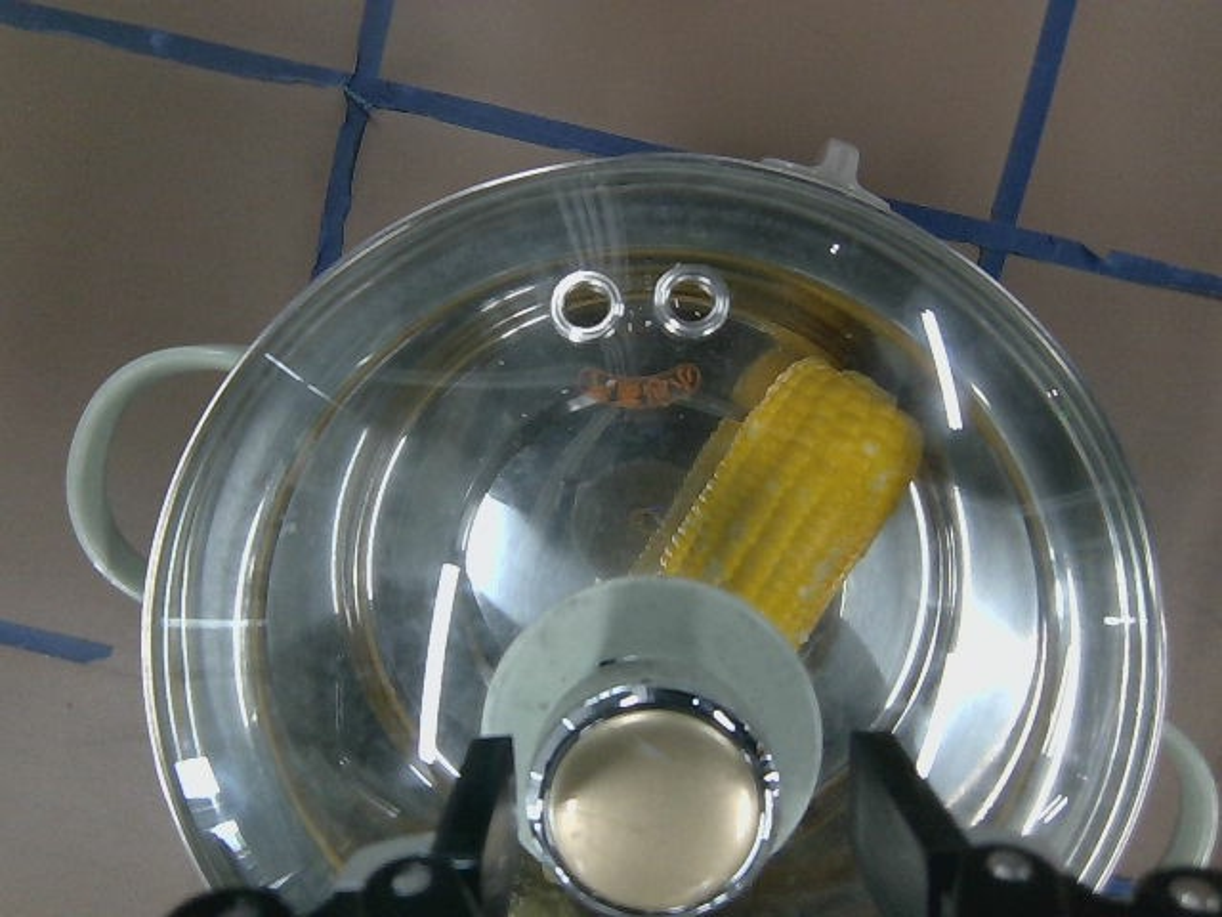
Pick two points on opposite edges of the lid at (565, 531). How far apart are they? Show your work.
Physical size: about 22.8 cm
Edges: (162, 526), (1147, 539)
Size in the image = sqrt((1147 - 162)^2 + (539 - 526)^2) = 985 px
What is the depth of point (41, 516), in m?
0.349
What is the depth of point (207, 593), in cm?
21.2
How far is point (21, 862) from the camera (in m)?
0.368
